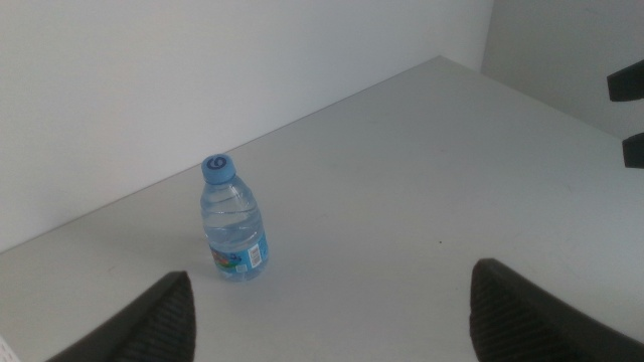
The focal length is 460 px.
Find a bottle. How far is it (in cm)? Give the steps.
Position in the image: (233, 226)
Edges: (203, 226), (258, 209)
Size in pixels = sqrt((258 - 203)^2 + (226 - 209)^2) = 58 px
Real size: about 6.2 cm
Depth = focal length * real size / size in pixels = 460 * 6.2 / 58 = 49.2 cm
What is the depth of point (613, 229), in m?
0.58
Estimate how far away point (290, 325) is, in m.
0.51
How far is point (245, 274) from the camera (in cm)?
54.1
